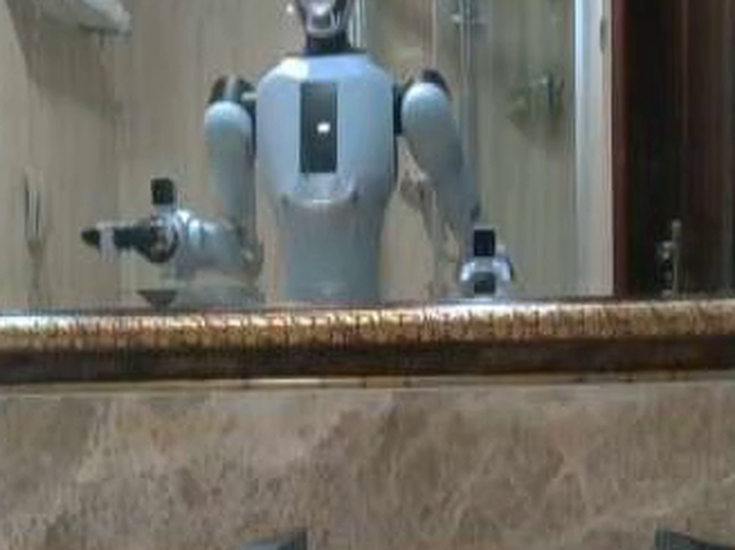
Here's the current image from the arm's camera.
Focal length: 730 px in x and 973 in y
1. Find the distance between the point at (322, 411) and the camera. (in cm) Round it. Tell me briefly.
The camera is 66 cm from the point at (322, 411).
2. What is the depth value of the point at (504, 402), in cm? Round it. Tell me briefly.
64 cm or so.
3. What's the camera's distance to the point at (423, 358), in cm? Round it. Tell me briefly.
Roughly 65 cm from the viewpoint.
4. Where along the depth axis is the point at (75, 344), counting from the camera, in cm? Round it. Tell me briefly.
About 69 cm from the camera.
